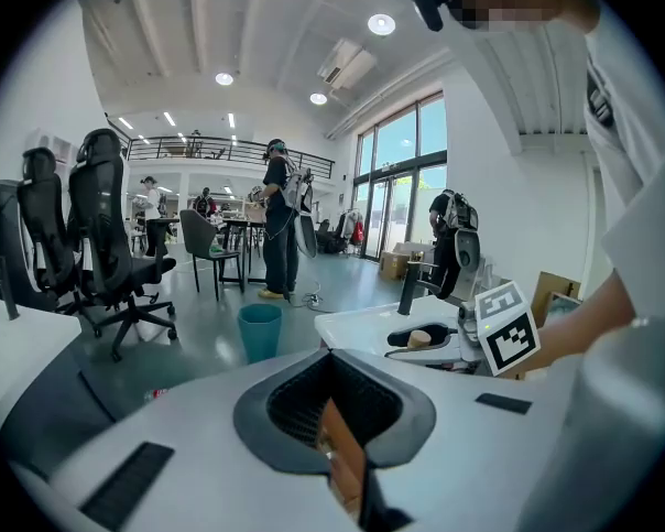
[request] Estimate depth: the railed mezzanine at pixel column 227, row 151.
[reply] ~441.6cm
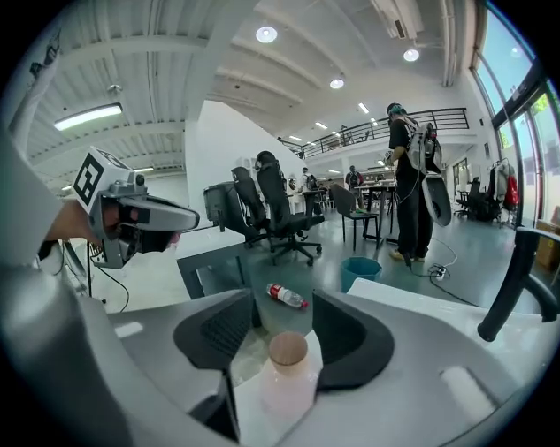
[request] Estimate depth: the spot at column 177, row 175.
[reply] ~415.0cm
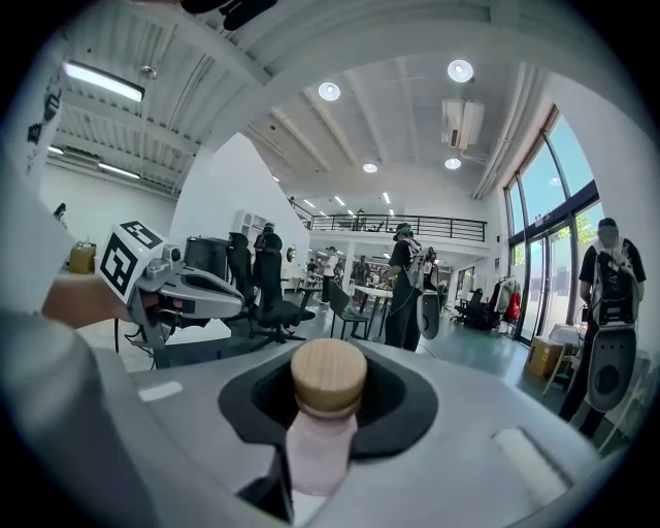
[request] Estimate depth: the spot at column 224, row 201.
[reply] ~251.3cm
